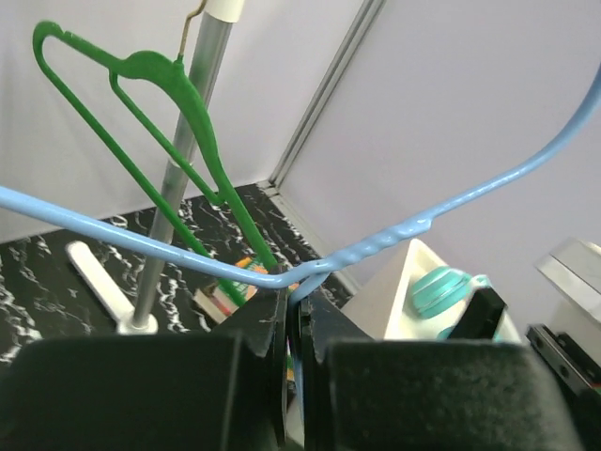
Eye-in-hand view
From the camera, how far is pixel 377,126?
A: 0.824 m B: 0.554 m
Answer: A
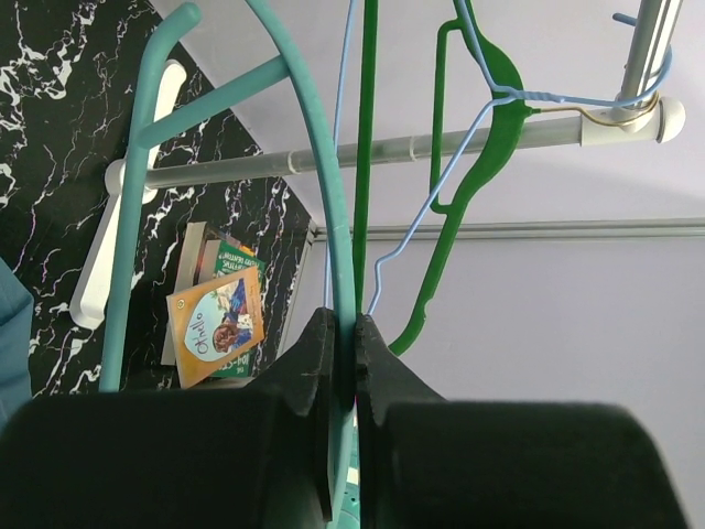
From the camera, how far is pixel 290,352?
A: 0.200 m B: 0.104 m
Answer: B
